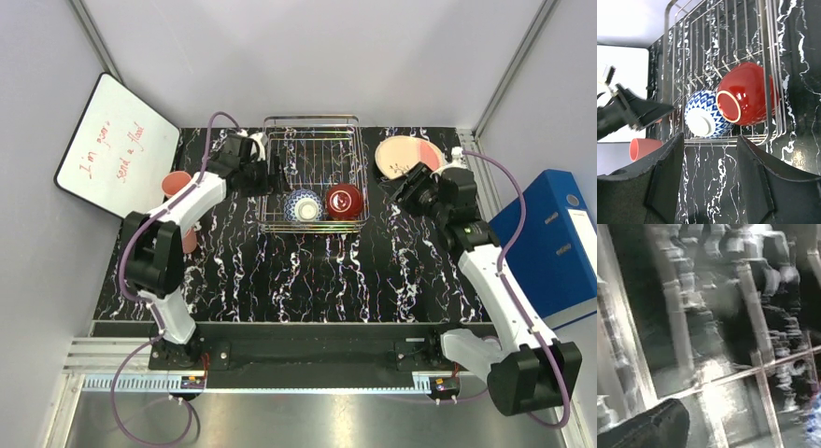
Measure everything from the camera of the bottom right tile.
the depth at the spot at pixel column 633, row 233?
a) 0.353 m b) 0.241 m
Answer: b)
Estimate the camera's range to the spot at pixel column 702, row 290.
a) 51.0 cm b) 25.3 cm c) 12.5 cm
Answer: b)
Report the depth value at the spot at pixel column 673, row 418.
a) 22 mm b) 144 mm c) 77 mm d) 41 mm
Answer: b)
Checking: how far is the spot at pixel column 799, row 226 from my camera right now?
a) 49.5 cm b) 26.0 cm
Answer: b)
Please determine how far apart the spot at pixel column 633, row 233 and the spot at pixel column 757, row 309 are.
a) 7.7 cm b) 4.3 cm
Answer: a)
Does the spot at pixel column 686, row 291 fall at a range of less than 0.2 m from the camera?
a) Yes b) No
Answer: b)
